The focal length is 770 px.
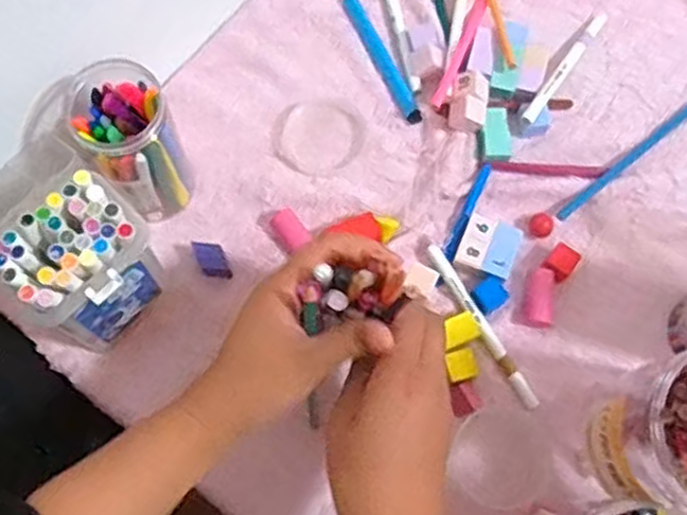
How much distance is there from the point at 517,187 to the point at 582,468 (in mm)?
211

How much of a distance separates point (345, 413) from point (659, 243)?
0.304m

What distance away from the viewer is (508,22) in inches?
24.57

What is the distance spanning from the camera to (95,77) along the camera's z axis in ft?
1.601

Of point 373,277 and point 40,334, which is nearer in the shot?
point 373,277

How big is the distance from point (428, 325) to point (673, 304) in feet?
0.759

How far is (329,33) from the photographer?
0.631 m

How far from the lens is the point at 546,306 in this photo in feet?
1.809

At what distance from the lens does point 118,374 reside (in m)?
0.543

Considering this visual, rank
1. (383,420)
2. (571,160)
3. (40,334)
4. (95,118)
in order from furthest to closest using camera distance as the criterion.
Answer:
1. (571,160)
2. (40,334)
3. (95,118)
4. (383,420)

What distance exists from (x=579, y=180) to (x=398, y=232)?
0.147 metres

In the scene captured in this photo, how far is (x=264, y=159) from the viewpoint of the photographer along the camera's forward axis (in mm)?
589

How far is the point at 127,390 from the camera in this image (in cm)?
54.1

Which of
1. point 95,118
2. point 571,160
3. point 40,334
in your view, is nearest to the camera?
point 95,118

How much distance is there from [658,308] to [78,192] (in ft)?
1.354

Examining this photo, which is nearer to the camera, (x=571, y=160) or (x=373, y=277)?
(x=373, y=277)

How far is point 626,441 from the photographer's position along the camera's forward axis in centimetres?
45.9

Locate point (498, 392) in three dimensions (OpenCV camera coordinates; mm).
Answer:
(109, 95, 542)

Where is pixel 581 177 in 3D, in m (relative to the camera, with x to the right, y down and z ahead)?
(0.182, -0.061, 0.593)

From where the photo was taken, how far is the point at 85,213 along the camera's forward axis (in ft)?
1.432

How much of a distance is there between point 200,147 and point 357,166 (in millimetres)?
123

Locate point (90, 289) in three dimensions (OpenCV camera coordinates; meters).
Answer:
(-0.146, 0.019, 0.440)

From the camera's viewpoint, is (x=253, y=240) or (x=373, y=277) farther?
(x=253, y=240)
